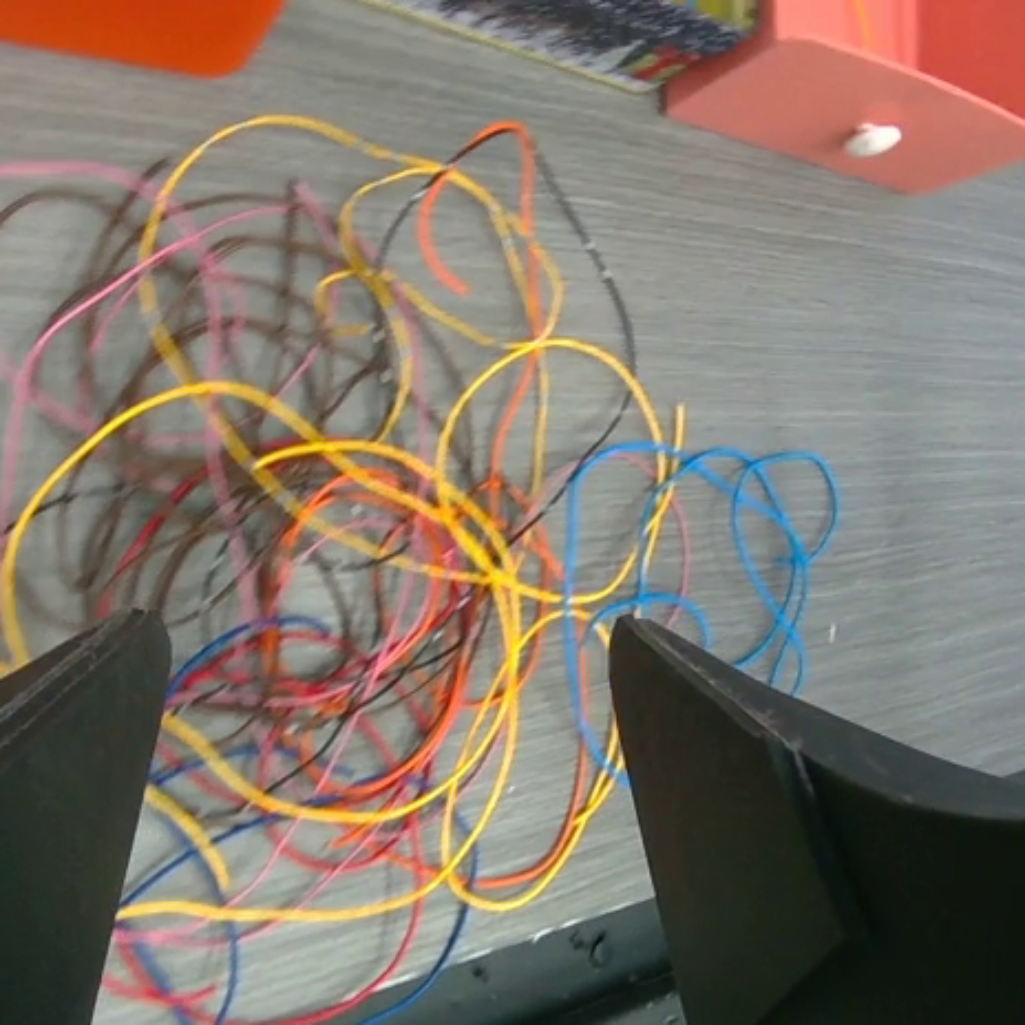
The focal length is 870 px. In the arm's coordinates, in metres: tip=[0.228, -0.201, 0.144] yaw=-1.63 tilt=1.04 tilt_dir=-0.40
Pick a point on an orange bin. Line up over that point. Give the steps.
Orange bin: pixel (206, 38)
Spot straight below the gripper: (182, 622)
Gap right in the picture: about -0.003 m
Gap up in the picture: about 0.167 m
Picture right, in the arm's axes = (cos(yaw), sin(yaw)) = (cos(-1.63), sin(-1.63)) = (-0.059, -0.998)
Picture up, in the arm's axes = (-sin(yaw), cos(yaw)) = (0.998, -0.059)
Move = gap right * picture right + gap up * picture up = -0.003 * (-0.059, -0.998) + 0.167 * (0.998, -0.059) = (0.167, -0.007) m
Goal = tip + move = (0.228, -0.201) + (0.167, -0.007) = (0.395, -0.208) m
Length of the move = sqrt(0.167^2 + (-0.007)^2) = 0.167 m
Lined up before the move (within 0.02 m)? 0.167 >= 0.02, so no
